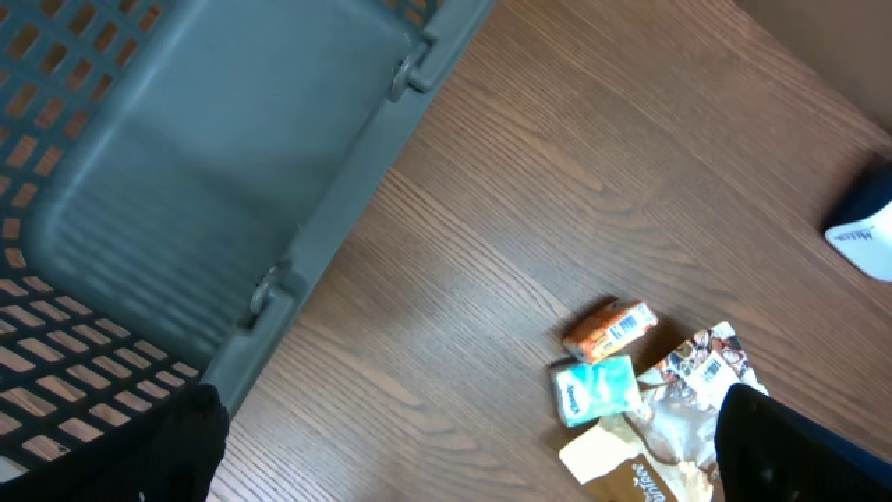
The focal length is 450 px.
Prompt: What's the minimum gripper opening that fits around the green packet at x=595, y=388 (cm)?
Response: 4.9 cm

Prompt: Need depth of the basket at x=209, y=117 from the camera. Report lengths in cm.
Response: 40.7 cm

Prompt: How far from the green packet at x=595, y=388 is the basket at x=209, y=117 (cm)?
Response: 43.4 cm

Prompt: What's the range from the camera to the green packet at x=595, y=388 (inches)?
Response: 16.7 in

